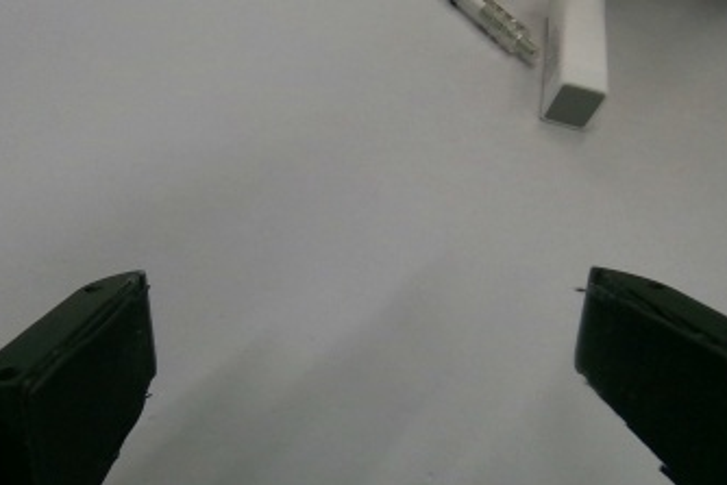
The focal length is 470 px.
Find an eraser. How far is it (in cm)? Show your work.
Position in the image: (575, 33)
Edge pixels: (544, 60), (605, 65)
Apparent span = √((605 − 544)² + (65 − 60)²) = 61 px
Real span ≈ 2.7 cm
Distance from the camera = focal length × real span / apparent span = 470 × 2.7 / 61 = 20.8 cm
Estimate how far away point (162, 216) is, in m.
0.16
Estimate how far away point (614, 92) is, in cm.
21.5
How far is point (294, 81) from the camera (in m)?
0.20
